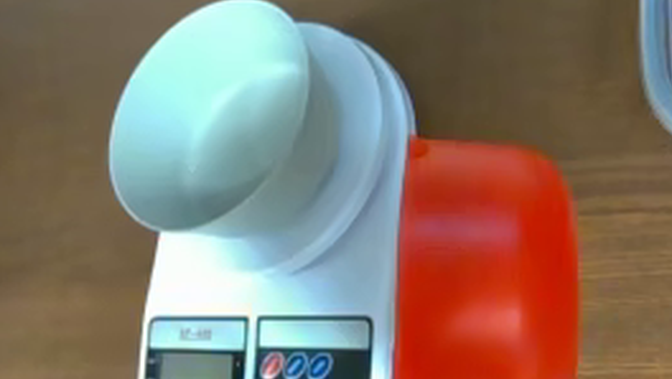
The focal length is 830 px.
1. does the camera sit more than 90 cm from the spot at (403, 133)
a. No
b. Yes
a
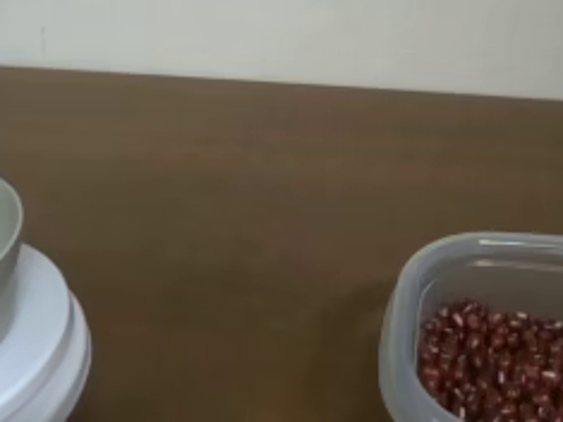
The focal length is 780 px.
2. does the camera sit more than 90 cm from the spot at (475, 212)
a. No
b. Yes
a
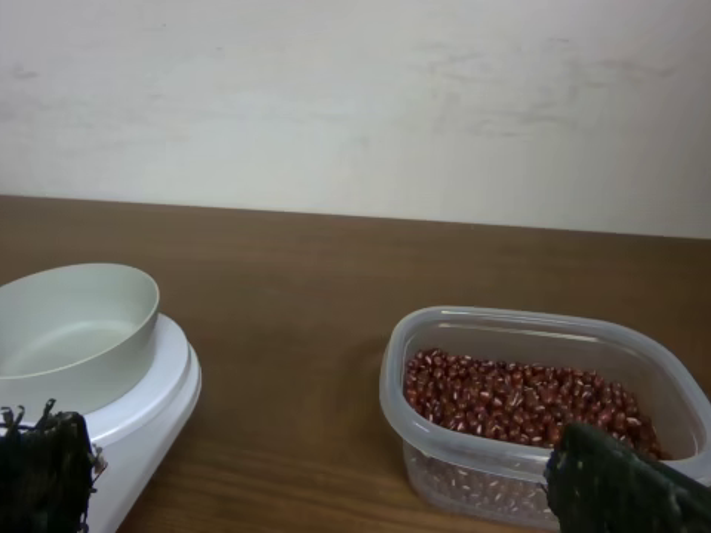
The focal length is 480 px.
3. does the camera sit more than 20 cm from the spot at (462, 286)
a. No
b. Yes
b
